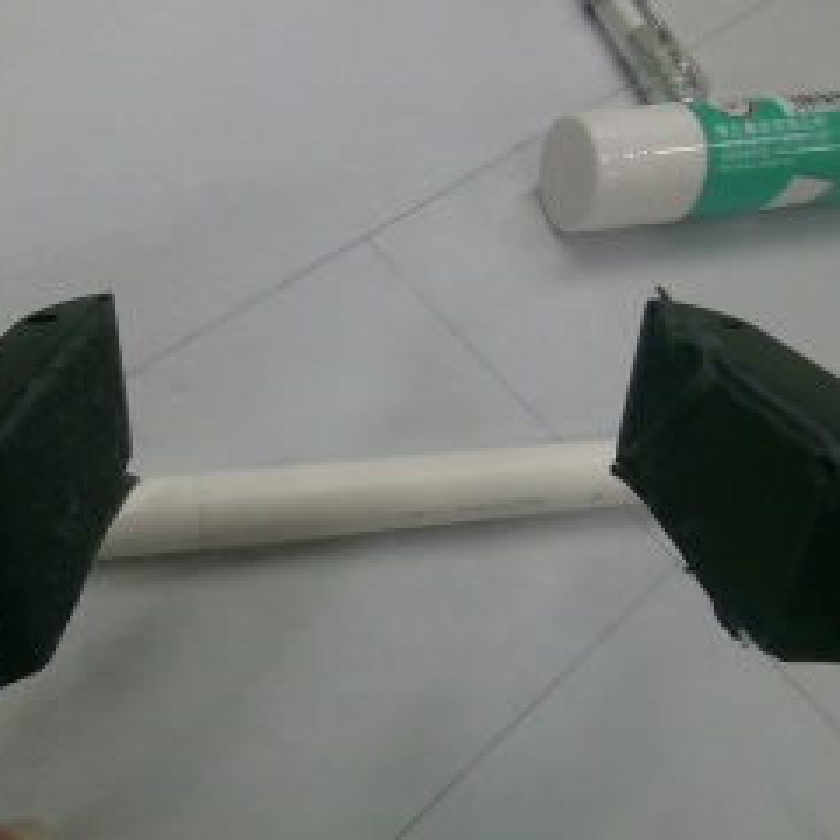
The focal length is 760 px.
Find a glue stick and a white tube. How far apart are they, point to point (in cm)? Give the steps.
Glue stick: at (666, 162), depth ≈ 15.9 cm
White tube: at (204, 512), depth ≈ 12.9 cm
Difference across the image ≈ 11.6 cm
Depth difference = 15.9 - 12.9 = 3.0 cm
Total distance = sqrt(difference across the image^2 + depth difference^2) = sqrt(11.6^2 + 3.0^2) = 12.0 cm
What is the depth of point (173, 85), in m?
0.18
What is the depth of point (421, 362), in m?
0.16
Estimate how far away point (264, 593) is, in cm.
13.2
